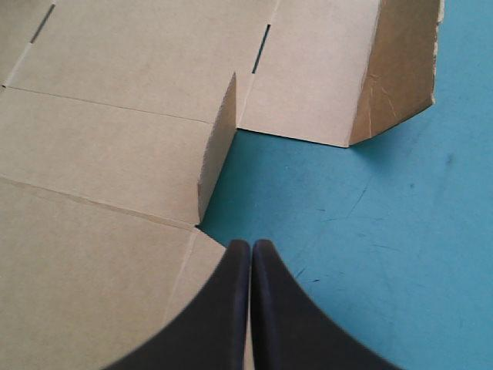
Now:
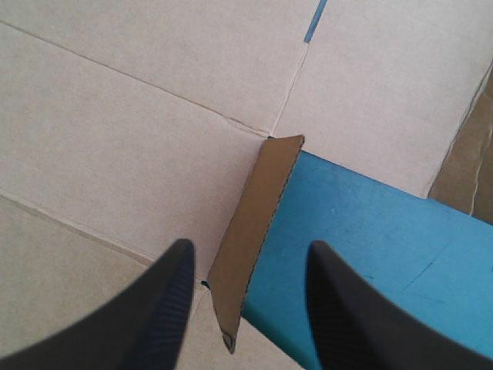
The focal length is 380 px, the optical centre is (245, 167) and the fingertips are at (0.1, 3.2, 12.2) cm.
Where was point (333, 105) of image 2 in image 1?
[274, 103]
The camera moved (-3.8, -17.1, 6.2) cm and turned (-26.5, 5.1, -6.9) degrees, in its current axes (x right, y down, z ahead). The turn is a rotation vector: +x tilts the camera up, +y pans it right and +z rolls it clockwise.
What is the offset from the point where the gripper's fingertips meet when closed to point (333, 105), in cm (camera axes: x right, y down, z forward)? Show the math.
Match in image 1: (274, 103)
Lens distortion: small
Corrected for the turn = (274, 103) rotated by (26.5, -5.1, 6.9) degrees = (263, -105)
Disparity in y = -105 − 105 = -210 px
Pixels from centre = -105 − 167 = -272 px
Depth = (focal length × move down − pixels from centre × move ahead) / disparity = (380 × (-17.1) − (-272) × 6.2) / (-210) = (-6498 − (-1686.4)) / (-210) = -4811.6 / (-210) = 22.9 cm
Right of the camera = (x − centre x) × depth / focal length = (333 − 245) × 22.9 / 380 = 5.3 cm
Down from the camera = (y − centre y) × depth / focal length = (105 − 167) × 22.9 / 380 = -3.7 cm
From the fingertips = (right, down, depth) − fingertips = (5.3, -3.7, 22.9) − (0.1, 3.2, 12.2) = (5.2, -6.9, 10.7) cm
Would closing now pinch that exact spot? no
